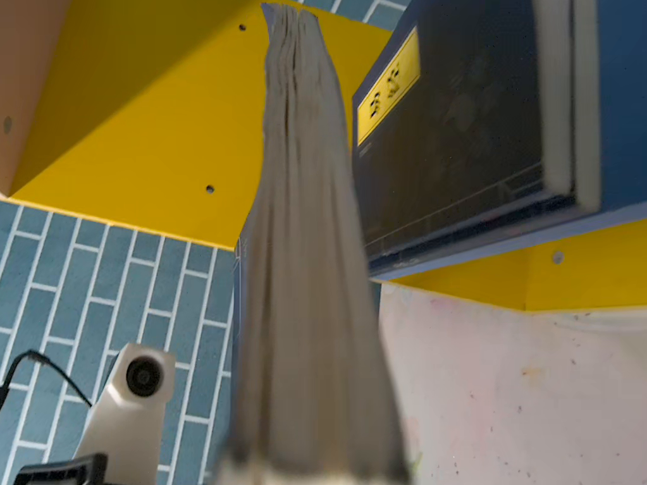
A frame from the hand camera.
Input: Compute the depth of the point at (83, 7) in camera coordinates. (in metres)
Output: Around 0.287 m.
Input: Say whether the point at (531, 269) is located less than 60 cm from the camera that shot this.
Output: yes
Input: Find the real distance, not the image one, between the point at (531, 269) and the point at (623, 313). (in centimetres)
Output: The distance is about 6.9 cm.
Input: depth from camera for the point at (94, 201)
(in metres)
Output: The depth is 0.269 m.
